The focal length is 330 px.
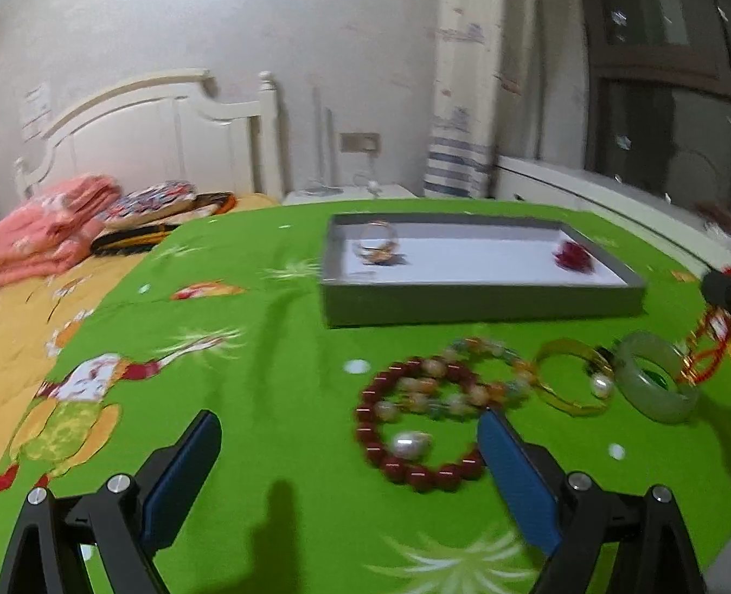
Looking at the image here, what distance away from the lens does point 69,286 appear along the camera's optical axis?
69.9 cm

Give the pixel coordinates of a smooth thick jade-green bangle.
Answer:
(658, 381)

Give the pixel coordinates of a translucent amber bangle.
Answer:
(571, 381)

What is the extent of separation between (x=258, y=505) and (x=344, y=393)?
7.7cm

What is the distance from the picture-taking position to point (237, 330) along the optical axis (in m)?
0.226

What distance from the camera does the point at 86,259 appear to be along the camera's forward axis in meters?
0.913

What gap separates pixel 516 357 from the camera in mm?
192

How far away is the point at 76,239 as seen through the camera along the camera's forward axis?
87.4 cm

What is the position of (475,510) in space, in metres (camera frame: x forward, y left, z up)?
(0.114, -0.047, -0.088)

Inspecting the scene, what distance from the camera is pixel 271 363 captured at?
19.6cm

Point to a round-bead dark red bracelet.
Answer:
(416, 443)

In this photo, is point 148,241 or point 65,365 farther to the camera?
point 148,241

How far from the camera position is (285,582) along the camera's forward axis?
87mm

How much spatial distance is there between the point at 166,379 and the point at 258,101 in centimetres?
134.0

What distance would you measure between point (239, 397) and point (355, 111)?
1.404m

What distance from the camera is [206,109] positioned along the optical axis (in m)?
1.142

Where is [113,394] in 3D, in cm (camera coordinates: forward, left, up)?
(16.5, 16.4, -6.1)

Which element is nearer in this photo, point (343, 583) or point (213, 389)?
point (343, 583)

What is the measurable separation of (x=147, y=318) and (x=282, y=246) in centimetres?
17.3

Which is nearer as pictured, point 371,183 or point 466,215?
point 466,215

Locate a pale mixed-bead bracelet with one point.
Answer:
(476, 378)
